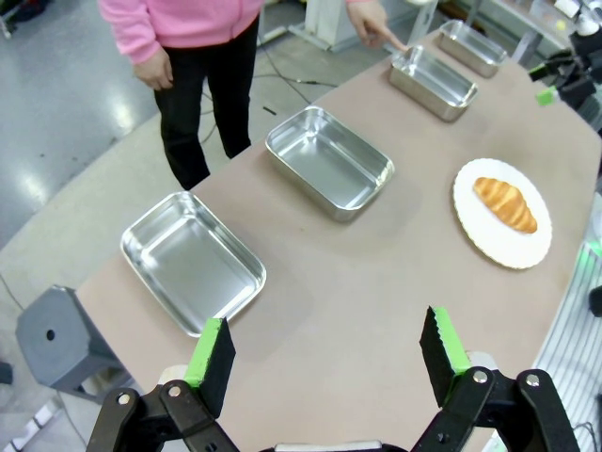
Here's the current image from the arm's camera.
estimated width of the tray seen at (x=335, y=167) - 18.3 centimetres
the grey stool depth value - 77.7 centimetres
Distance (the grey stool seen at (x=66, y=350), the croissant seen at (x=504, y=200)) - 113.4 centimetres
